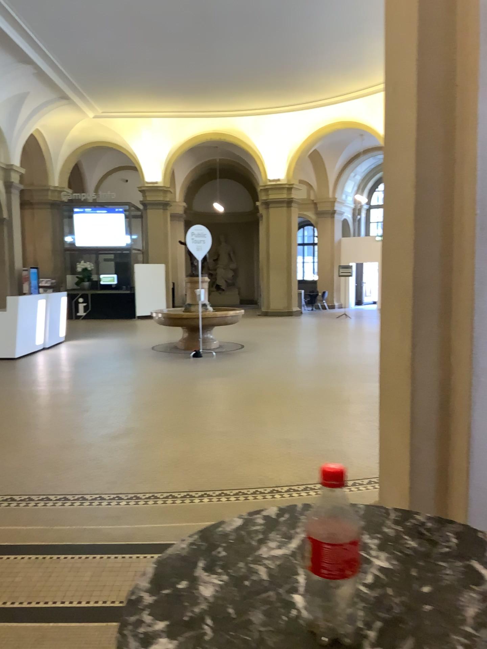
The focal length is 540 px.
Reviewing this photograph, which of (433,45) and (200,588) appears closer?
(200,588)

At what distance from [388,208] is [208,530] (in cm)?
203

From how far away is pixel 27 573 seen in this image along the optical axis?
2.81m

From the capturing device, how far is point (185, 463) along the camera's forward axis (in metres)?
4.33

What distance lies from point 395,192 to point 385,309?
56 cm

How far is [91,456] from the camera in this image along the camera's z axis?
4.49m

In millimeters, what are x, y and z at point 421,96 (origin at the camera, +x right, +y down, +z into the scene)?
(762, -943, 2312)

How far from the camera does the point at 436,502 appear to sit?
247 centimetres

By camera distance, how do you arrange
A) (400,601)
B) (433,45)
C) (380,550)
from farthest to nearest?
(433,45) > (380,550) > (400,601)

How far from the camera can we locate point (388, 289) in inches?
103

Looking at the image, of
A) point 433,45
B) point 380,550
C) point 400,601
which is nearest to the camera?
point 400,601

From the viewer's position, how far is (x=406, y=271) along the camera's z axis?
8.05ft

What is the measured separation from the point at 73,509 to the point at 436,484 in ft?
7.66

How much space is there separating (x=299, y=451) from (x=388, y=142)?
2790mm

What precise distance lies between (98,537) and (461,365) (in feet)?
7.40

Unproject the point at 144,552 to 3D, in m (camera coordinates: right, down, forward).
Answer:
(-0.54, 1.30, 2.99)

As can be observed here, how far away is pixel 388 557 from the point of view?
2.72 ft

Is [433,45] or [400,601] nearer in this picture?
[400,601]

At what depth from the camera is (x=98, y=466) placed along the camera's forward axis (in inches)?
169

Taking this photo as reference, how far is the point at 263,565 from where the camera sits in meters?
0.81

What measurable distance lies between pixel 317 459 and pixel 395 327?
2158 millimetres

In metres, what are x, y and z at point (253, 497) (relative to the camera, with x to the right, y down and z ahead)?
(0.08, 1.26, 3.80)
